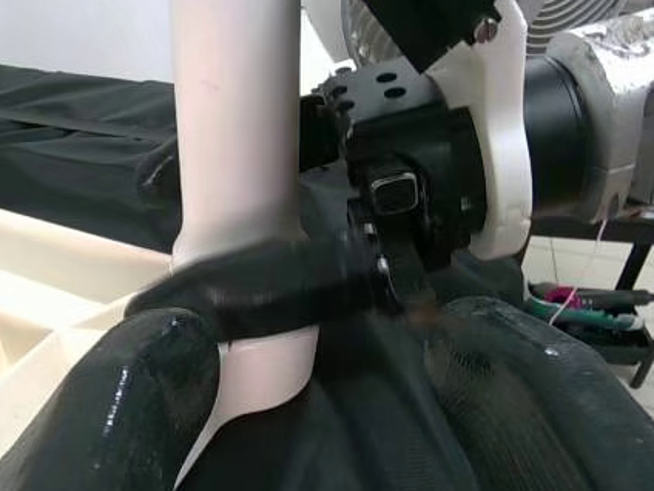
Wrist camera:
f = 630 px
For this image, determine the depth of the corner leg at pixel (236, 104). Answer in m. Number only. 0.156
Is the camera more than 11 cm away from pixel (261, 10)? Yes.
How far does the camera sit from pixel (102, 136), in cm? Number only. 37.6
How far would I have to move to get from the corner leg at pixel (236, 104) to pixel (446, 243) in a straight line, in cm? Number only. 6.5
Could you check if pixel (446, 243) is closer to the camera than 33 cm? Yes.
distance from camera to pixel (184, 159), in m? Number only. 0.167
